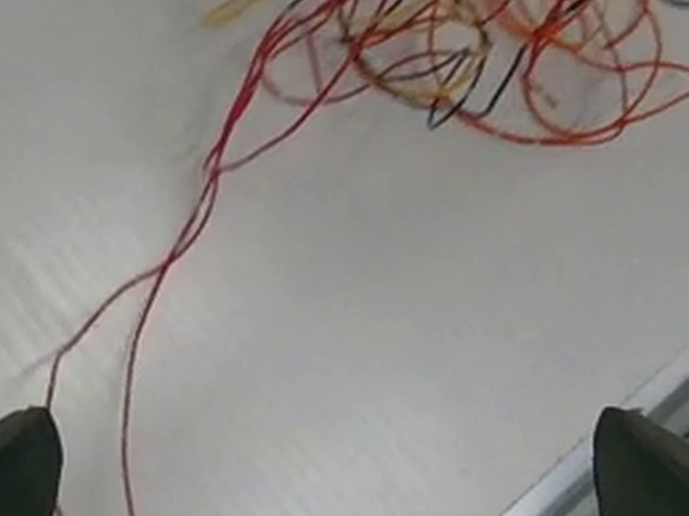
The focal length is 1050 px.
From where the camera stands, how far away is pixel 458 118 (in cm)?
37.6

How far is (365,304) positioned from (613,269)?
0.336ft

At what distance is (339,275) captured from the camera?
35.4 cm

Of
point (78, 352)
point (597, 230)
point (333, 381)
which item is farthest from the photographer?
point (597, 230)

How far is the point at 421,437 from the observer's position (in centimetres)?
36.1

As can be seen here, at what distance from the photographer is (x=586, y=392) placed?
387mm

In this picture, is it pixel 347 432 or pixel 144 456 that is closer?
pixel 144 456

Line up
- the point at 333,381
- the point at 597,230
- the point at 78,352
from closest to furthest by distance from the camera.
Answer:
the point at 78,352, the point at 333,381, the point at 597,230

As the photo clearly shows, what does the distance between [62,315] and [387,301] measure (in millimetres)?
109

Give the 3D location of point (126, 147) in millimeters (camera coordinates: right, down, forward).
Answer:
(-72, -35, 333)

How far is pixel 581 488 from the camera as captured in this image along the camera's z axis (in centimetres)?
38.5

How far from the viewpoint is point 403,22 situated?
0.371 metres

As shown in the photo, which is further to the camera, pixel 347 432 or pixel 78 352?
pixel 347 432

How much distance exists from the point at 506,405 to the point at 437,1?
0.147m

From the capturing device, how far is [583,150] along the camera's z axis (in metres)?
0.396

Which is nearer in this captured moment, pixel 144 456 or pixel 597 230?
pixel 144 456

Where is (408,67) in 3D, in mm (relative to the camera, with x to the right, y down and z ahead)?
(20, -66, 370)

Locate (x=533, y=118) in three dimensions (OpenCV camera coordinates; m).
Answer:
(0.067, -0.050, 0.388)

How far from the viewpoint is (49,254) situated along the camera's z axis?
1.053 feet

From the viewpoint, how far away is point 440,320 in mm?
367

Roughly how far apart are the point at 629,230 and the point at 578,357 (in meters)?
0.054

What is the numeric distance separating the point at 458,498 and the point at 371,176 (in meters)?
0.117

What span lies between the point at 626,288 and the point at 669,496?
289 mm
